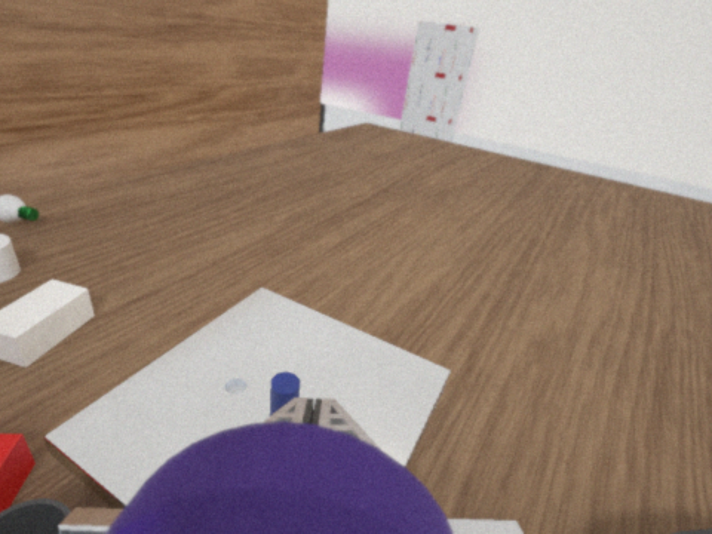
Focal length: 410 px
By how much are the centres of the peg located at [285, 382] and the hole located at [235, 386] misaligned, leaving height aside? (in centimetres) 3
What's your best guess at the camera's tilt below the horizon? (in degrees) 30
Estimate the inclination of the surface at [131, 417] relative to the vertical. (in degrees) 90
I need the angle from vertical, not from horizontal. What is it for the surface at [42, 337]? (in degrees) 0
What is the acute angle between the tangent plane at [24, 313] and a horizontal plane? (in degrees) 0
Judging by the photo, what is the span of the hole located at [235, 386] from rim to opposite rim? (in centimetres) 1
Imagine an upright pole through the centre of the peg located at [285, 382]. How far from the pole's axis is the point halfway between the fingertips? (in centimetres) 4
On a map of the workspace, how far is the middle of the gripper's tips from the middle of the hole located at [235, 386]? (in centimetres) 7
